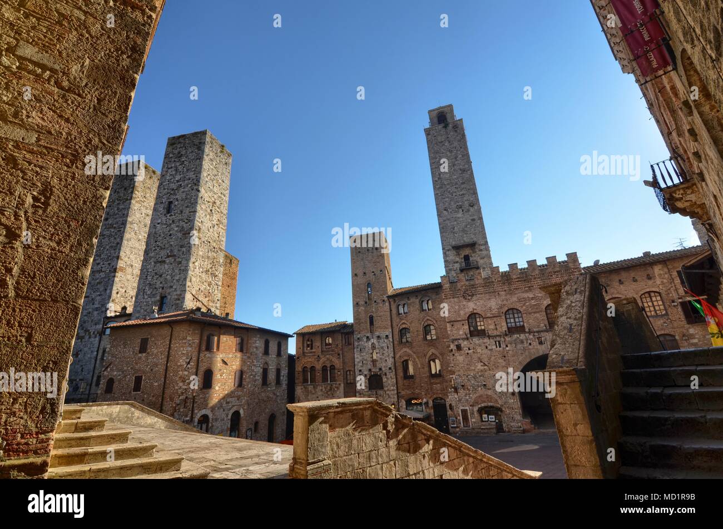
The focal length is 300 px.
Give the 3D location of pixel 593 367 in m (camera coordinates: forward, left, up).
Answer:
(4.21, -3.20, -1.42)

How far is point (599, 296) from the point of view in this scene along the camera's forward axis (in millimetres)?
5520

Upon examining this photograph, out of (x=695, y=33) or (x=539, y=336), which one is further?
(x=539, y=336)

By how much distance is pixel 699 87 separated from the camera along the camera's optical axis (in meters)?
4.93

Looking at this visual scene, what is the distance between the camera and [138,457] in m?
4.14

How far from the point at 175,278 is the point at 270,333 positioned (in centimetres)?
777

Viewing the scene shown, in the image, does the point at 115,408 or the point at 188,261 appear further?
the point at 188,261

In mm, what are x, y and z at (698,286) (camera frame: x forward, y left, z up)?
(13617, -15087, -970)

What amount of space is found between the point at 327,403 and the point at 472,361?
21.1 metres

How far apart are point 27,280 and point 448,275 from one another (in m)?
25.3

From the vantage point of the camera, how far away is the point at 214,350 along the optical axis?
62.8 ft

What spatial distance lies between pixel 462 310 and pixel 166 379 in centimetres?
2052

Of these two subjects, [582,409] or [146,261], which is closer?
[582,409]

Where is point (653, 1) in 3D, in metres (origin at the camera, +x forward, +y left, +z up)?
(7.26, -6.97, 6.26)

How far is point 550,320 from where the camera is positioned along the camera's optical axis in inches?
825

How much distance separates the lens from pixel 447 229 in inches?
1077

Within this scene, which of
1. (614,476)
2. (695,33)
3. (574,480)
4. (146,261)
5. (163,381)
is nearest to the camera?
(574,480)

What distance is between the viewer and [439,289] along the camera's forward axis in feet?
87.2

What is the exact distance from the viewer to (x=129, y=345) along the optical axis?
18078mm

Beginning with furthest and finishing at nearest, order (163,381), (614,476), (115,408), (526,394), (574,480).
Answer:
(526,394)
(163,381)
(115,408)
(614,476)
(574,480)

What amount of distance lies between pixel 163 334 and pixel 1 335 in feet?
58.8

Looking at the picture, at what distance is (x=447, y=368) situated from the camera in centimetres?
2434

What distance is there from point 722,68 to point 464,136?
30.4 m
